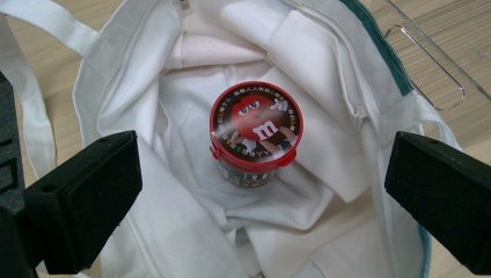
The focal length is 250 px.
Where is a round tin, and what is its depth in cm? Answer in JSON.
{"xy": [256, 125], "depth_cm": 16.8}
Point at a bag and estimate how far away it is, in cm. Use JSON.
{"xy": [317, 225], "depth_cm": 20.9}
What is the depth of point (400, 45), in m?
0.29
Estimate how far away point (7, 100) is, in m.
1.06
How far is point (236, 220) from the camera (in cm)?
18.3
